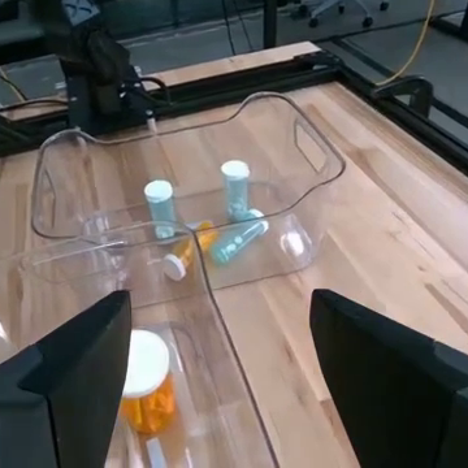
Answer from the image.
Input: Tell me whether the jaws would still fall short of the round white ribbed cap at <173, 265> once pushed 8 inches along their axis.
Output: Yep
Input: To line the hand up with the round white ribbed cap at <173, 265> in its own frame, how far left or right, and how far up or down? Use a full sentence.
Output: It's 0.9 inches left and 4.4 inches down in the gripper's frame.
